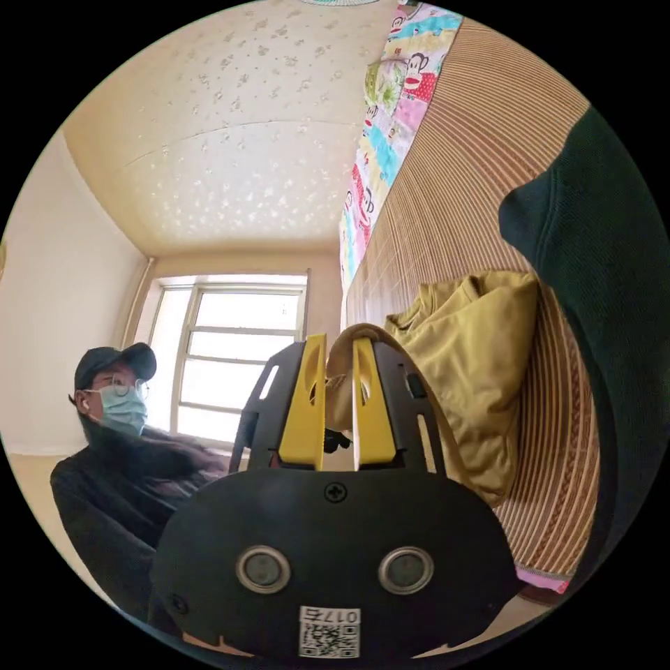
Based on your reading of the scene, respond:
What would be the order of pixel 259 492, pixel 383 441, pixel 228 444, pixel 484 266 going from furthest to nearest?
pixel 228 444 > pixel 484 266 > pixel 383 441 > pixel 259 492

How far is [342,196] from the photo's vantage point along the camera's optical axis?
1161 millimetres

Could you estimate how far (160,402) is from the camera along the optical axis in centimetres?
169.0

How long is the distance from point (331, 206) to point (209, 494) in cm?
161.6

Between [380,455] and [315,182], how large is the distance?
1.483 meters

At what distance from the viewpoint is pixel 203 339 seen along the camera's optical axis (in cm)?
193.7

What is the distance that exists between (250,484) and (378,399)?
57 mm

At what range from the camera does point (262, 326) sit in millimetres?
2071

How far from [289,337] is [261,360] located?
393 millimetres

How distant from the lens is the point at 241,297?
6.911ft

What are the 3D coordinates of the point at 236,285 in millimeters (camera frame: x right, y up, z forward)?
(-1100, 652, 2003)

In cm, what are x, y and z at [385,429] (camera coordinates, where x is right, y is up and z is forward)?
(1.9, -3.2, 6.8)

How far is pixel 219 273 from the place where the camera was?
1853mm

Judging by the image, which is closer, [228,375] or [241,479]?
[241,479]

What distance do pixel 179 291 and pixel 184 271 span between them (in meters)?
0.375

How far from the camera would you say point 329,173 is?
972 mm

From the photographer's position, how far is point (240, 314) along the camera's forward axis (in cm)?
206.7

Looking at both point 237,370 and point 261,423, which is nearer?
point 261,423

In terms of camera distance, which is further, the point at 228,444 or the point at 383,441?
the point at 228,444

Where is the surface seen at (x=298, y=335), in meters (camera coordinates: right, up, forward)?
(-0.374, 0.080, 2.058)

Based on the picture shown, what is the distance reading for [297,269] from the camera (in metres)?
1.953

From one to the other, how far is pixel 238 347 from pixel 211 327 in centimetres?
40.7

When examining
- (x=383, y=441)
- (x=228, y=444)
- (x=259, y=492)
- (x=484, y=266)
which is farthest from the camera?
(x=228, y=444)
